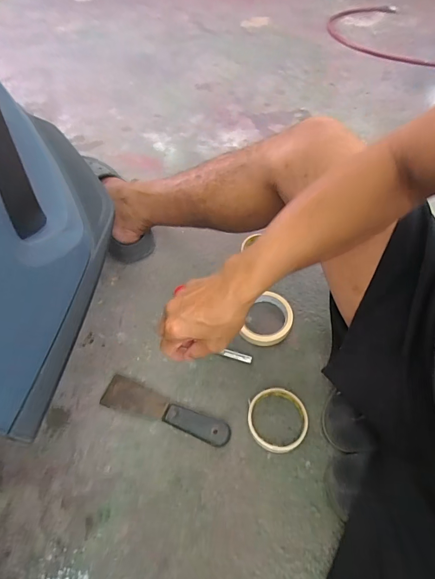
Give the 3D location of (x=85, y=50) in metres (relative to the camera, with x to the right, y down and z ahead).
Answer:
(-0.463, -0.848, 1.257)

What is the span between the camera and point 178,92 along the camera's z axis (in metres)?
1.052

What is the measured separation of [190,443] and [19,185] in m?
0.389

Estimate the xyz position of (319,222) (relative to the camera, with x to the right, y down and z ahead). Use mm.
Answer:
(101, -67, 344)

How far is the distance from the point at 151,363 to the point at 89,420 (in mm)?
116

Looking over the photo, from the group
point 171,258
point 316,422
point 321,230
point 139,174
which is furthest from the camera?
point 139,174

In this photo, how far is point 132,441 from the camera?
52.7 centimetres

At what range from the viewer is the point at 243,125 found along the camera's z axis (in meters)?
0.941

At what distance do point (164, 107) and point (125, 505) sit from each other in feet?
3.139

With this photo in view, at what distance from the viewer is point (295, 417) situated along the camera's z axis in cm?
53.3

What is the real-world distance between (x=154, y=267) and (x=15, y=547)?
445 millimetres

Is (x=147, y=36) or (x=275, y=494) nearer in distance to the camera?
(x=275, y=494)

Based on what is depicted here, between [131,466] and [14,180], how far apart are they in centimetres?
38.8

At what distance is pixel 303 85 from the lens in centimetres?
105.4

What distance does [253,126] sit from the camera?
93.6 centimetres

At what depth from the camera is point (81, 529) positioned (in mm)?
473

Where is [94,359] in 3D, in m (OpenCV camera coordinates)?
(-0.196, 0.110, 0.595)

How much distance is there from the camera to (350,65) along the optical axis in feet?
3.657

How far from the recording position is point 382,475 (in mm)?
403

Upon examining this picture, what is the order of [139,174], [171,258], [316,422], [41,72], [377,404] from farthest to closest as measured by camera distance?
[41,72]
[139,174]
[171,258]
[316,422]
[377,404]

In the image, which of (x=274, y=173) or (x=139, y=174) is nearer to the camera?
(x=274, y=173)

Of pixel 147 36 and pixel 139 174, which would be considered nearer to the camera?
pixel 139 174

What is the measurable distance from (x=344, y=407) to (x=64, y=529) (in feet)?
1.311
